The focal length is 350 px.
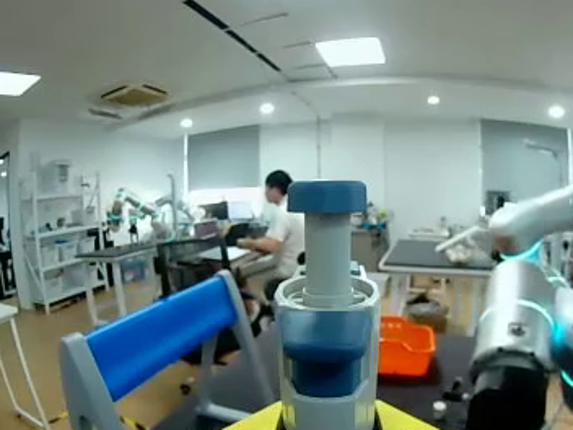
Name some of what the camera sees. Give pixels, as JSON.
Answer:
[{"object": "pipette", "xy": [326, 355]}]

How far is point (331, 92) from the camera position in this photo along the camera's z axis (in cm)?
434.6

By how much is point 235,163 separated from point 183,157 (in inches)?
50.24

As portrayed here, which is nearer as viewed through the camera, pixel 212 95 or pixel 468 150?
pixel 212 95

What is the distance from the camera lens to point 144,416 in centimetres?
161.2

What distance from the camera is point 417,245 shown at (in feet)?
8.854

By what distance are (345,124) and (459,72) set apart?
236.6 centimetres

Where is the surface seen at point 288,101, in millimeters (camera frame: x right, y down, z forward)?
(8, -1630, 4782)

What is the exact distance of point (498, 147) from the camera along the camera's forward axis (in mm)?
4782

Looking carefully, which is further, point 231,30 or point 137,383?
point 231,30

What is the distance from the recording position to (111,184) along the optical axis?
5.183m

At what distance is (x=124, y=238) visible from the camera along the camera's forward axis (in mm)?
5217

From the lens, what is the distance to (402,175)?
5.300 metres

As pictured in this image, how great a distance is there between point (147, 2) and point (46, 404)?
9.171 feet

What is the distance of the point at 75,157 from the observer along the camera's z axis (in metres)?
4.505

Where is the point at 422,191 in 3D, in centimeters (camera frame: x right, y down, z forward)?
(214.1, -42.3, 521.0)

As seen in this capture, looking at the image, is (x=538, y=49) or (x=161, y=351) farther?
(x=538, y=49)

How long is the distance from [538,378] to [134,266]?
5561 millimetres
